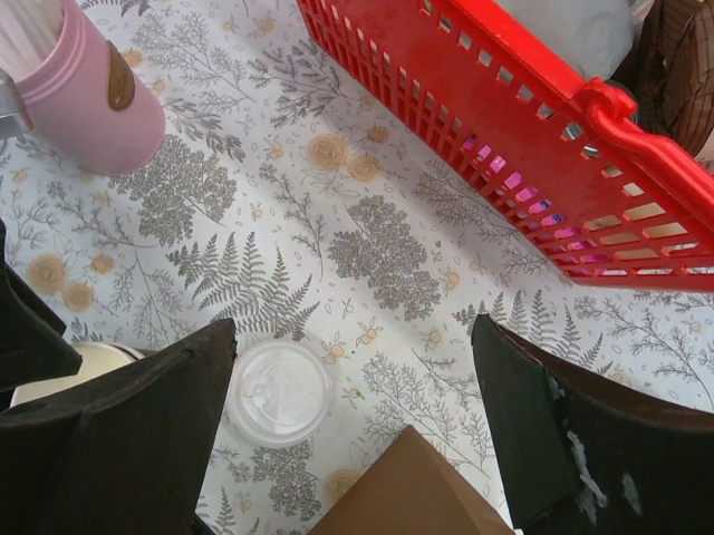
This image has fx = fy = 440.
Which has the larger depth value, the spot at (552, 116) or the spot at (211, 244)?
The spot at (211, 244) is more distant.
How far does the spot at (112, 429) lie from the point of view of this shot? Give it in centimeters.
About 7.6 cm.
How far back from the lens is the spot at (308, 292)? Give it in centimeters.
Estimated at 42.6 cm.
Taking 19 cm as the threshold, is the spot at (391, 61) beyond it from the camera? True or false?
True
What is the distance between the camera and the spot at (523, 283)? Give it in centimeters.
Estimated at 42.6 cm.
